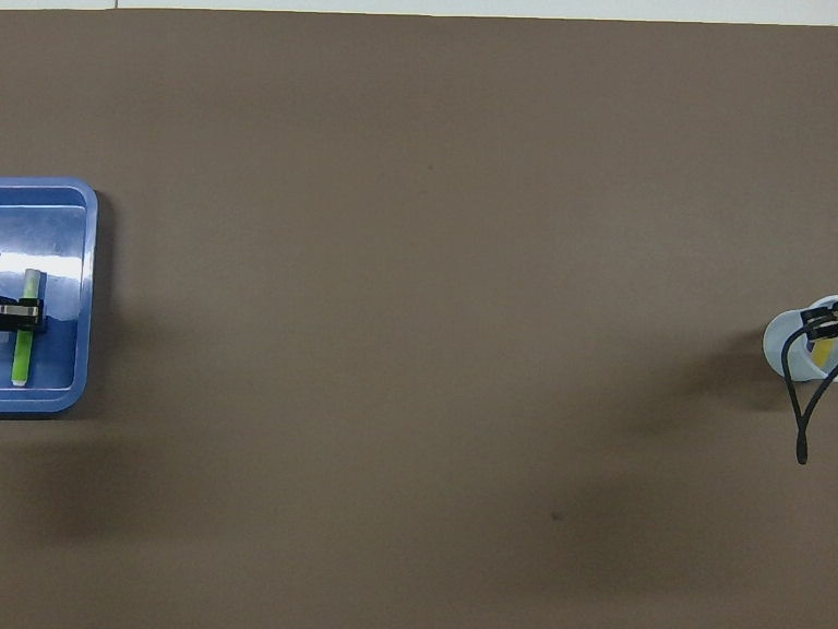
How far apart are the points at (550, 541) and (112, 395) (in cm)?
52.6
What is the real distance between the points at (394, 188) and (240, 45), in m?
0.266
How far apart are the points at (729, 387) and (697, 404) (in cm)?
4.8
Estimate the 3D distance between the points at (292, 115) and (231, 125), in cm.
7.5
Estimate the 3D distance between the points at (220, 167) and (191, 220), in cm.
7.3
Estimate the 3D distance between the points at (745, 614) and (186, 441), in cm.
65.9
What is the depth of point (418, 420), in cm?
86.1
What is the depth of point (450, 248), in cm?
89.2
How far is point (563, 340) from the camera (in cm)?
88.2
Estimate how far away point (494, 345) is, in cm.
87.9
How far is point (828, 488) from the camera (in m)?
0.855
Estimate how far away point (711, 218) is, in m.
0.898
